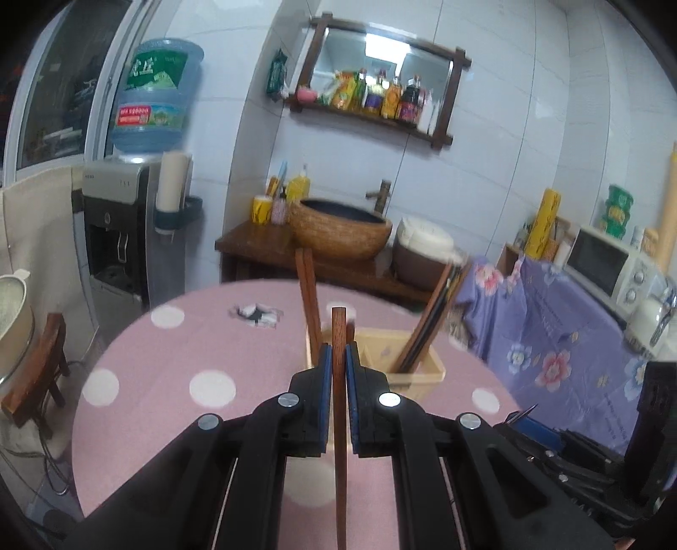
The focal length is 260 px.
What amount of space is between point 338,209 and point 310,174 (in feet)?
0.761

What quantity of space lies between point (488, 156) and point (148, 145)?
140.8 cm

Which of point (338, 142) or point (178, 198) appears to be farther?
point (338, 142)

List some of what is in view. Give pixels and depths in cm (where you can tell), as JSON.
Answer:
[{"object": "microwave", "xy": [609, 262]}, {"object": "basin sink", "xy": [338, 229], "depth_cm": 79.0}, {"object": "pink dotted round table", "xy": [190, 338], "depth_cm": 39.0}, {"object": "purple floral cloth", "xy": [550, 321], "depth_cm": 75.1}, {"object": "brown wooden chopstick", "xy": [339, 423], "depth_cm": 10.7}, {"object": "cream utensil holder", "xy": [423, 372]}]

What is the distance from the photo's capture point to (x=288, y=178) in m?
1.126

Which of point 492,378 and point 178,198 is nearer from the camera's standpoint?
point 492,378

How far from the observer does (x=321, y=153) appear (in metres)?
1.075

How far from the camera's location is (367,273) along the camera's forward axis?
0.836 meters

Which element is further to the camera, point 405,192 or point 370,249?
point 405,192

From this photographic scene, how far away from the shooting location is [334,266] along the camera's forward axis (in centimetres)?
82.0

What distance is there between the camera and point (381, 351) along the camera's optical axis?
0.969 ft

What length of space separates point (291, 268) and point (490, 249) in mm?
1055

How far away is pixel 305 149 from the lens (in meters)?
1.069

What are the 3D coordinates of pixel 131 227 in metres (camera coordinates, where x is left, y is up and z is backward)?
(0.595, 0.161, -0.554)

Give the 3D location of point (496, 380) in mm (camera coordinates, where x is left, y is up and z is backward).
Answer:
(-358, -219, -482)

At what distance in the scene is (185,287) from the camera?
3.133 feet

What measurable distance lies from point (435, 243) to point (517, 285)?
0.582m

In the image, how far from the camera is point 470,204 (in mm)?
1128
